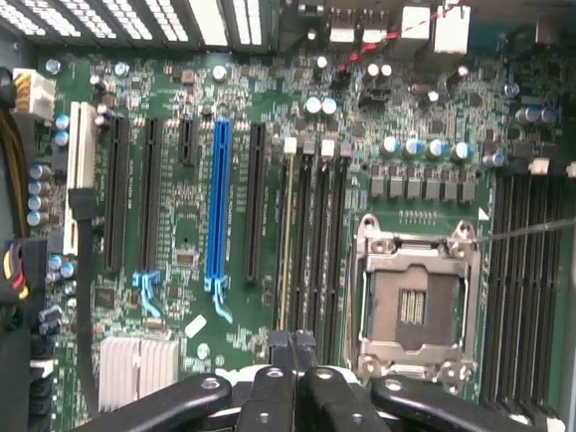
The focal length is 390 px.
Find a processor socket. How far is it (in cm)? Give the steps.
Pixel: (417, 280)
Edge pixels: (361, 301), (477, 306)
Span in pixels = sqrt((477 - 361)**2 + (306 - 301)**2) = 116 px
Physical span ~ 6.8 cm
Depth = focal length * physical span / span in pixels = 390 * 6.8 / 116 = 22.9 cm
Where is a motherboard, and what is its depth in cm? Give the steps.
Pixel: (324, 193)
Edge pixels: (48, 243), (570, 239)
Span in pixels = sqrt((570 - 48)**2 + (243 - 239)**2) = 522 px
Physical span ~ 30.9 cm
Depth = focal length * physical span / span in pixels = 390 * 30.9 / 522 = 23.1 cm
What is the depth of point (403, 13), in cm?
20.0
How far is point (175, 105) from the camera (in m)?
0.233
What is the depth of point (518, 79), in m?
0.227
